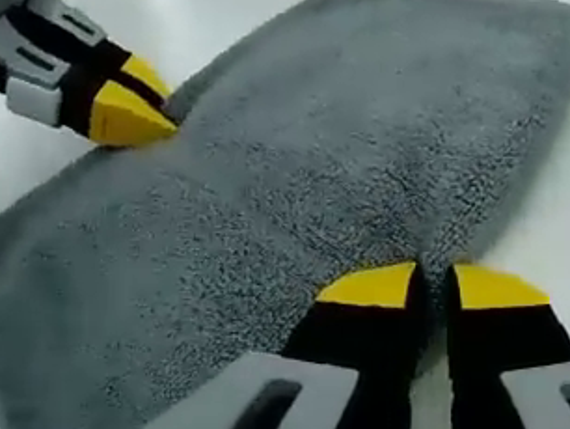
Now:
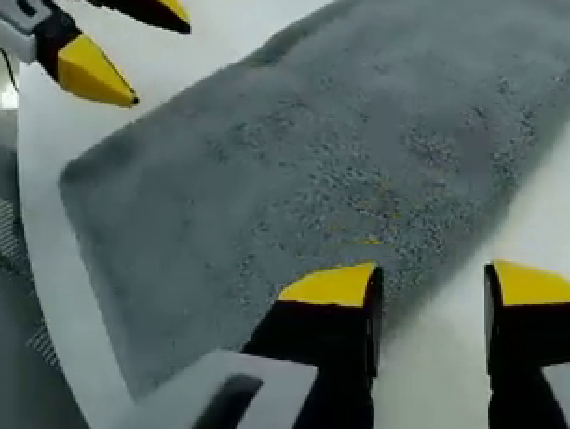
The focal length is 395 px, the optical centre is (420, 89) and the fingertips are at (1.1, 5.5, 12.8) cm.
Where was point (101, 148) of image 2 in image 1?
[4, 221]
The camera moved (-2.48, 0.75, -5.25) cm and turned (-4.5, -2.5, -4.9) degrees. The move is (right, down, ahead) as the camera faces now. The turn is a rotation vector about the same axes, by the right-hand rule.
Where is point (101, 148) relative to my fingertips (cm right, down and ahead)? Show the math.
Same point in image 1: (4, 221)
Lens distortion: too large to triangulate
Estimated depth ≈ 17.8 cm
Right of the camera ≈ -19.3 cm
Down from the camera ≈ 3.6 cm
Offset = (right, down, depth) - fingertips = (-19.3, 3.6, 17.8) - (1.1, 5.5, 12.8) = (-20.4, -1.9, 5.0) cm
Between the fingers? no
